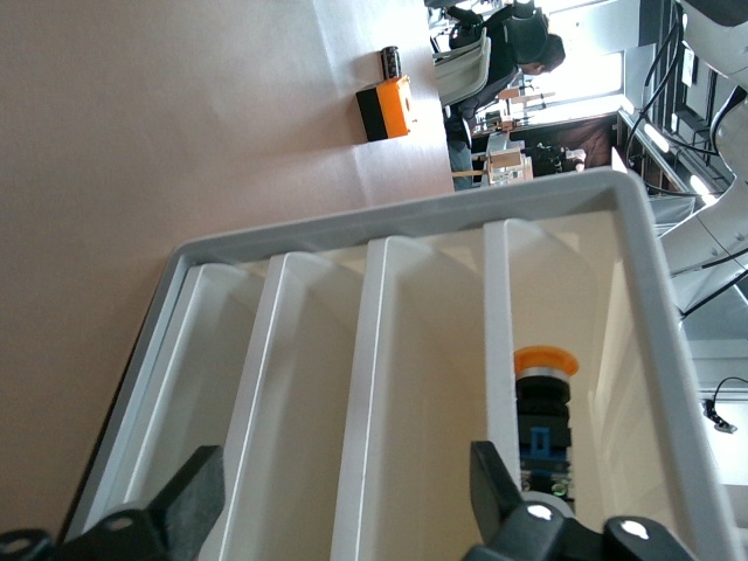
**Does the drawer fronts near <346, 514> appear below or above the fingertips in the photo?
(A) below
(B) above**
A

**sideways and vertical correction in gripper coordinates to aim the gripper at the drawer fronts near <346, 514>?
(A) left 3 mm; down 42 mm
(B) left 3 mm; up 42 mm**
A

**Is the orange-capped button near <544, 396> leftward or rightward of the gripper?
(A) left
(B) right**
B

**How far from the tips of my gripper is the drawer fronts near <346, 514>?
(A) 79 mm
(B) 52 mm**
B

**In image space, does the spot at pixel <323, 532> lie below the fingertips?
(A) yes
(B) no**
A

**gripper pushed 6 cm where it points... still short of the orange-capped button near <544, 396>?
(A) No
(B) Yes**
B

